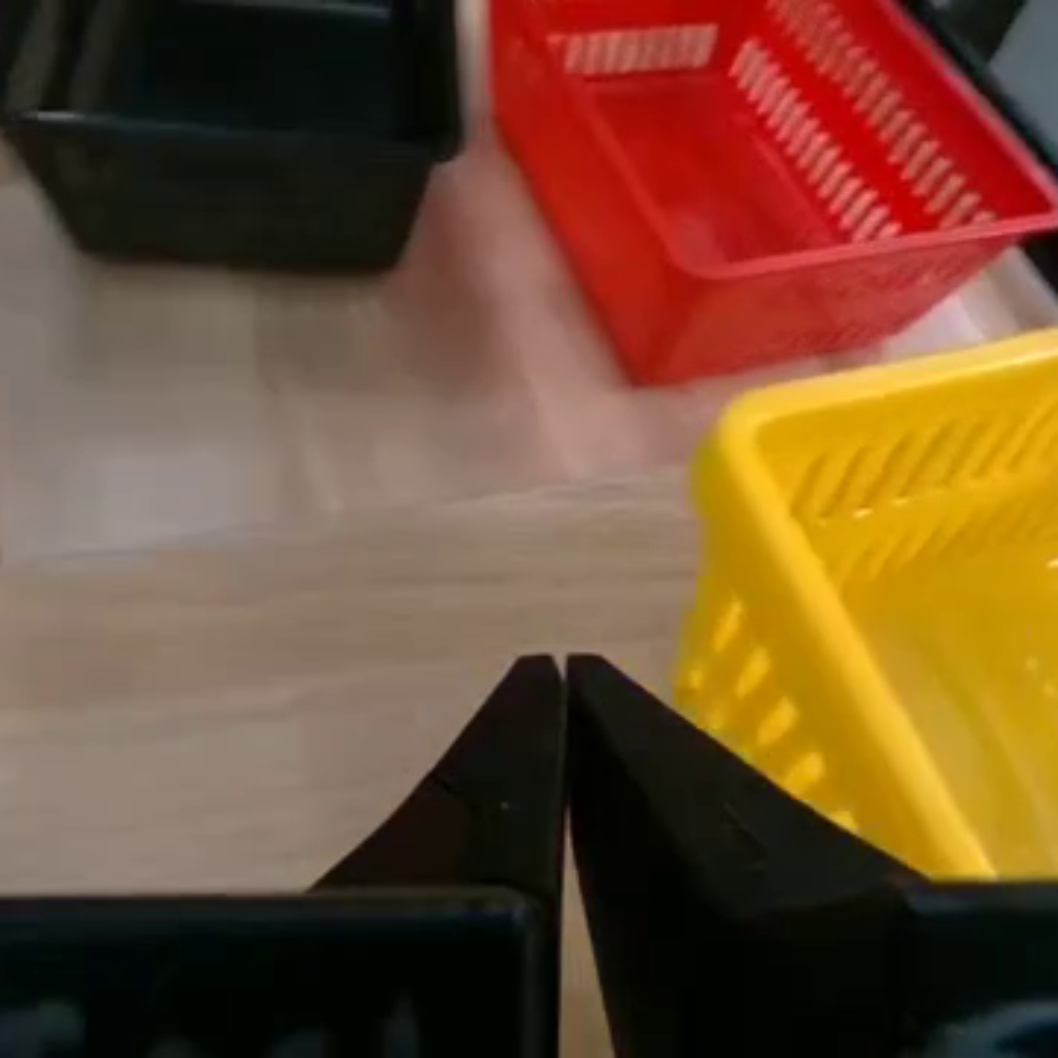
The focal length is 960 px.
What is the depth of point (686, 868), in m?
0.063
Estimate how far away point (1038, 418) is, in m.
0.151
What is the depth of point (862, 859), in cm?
6.3
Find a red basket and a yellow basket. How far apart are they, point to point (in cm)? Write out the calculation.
Red basket: pixel (786, 180), depth ≈ 31.3 cm
Yellow basket: pixel (1038, 636), depth ≈ 19.2 cm
Offset in the image plane ≈ 13.6 cm
Depth offset = 31.3 - 19.2 = 12.1 cm
Straight-line distance = sqrt(offset in the image plane^2 + depth offset^2) = sqrt(13.6^2 + 12.1^2) = 18.2 cm
